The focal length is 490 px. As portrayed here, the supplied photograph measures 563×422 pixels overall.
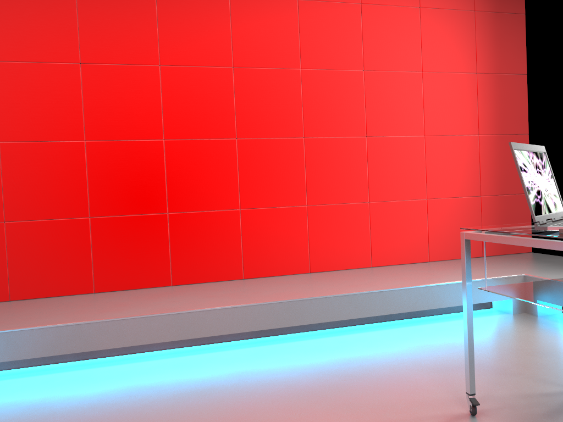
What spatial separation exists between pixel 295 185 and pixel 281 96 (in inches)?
25.6

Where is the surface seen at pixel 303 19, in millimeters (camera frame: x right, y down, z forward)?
(158, -1395, 3550)

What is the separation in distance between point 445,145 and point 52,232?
295 centimetres

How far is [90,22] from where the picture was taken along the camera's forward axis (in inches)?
125

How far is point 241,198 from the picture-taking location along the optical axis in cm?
346

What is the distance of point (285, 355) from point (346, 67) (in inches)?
86.0

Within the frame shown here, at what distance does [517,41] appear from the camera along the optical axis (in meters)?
4.05

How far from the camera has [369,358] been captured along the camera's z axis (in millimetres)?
2447

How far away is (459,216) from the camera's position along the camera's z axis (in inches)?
155

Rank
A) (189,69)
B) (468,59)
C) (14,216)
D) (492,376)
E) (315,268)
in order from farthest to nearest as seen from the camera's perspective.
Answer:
(468,59)
(315,268)
(189,69)
(14,216)
(492,376)

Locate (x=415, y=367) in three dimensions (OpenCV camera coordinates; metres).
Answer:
(0.63, 0.74, 2.29)

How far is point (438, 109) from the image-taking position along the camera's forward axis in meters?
3.87

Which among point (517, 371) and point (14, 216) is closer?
point (517, 371)

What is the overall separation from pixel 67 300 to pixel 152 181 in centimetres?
92

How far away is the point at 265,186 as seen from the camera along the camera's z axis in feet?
11.5

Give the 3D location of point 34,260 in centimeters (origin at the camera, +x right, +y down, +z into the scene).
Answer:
(-157, 31, 310)

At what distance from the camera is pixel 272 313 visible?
8.88 feet

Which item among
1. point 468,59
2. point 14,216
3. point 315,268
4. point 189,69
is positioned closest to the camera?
point 14,216

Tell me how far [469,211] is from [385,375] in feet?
7.12

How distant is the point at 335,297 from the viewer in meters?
2.80

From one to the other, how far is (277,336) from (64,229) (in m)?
1.54

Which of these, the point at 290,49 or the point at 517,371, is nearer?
the point at 517,371

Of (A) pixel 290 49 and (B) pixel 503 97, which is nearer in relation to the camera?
(A) pixel 290 49
